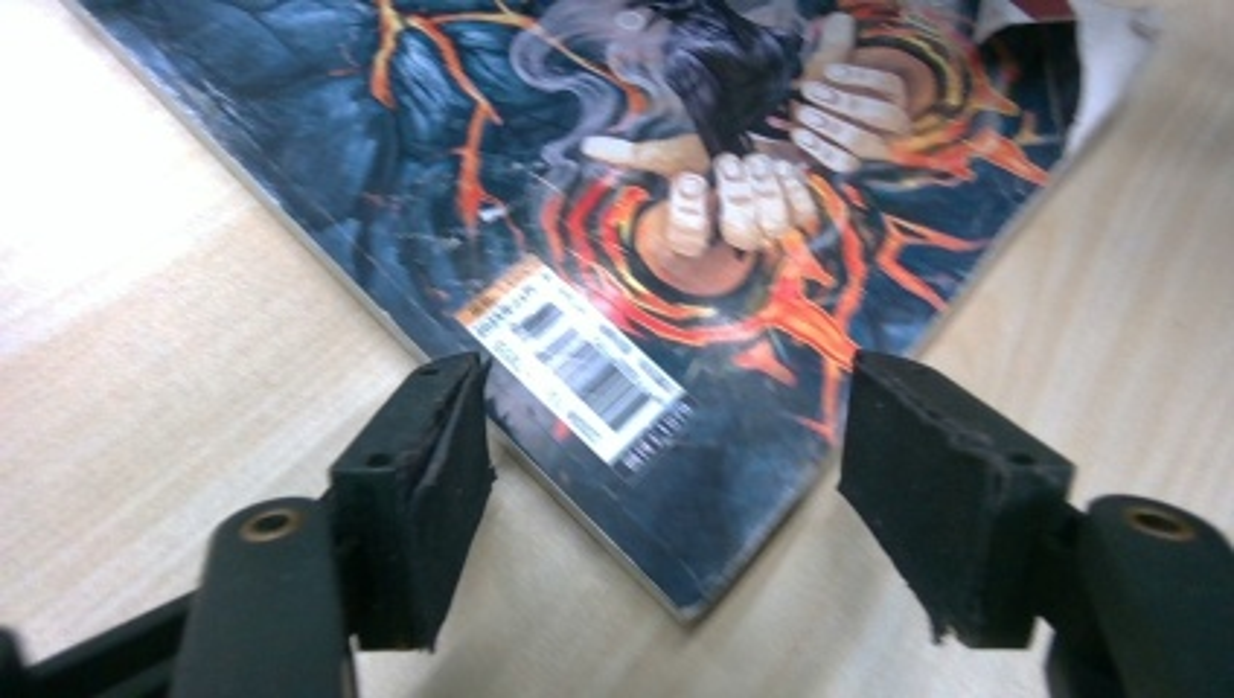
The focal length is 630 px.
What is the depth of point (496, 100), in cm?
14.0
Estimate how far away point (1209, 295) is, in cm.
14.6
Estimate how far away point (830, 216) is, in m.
0.134
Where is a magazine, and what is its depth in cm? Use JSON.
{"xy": [662, 196], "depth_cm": 13.2}
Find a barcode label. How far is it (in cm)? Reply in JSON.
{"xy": [551, 338], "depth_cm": 11.4}
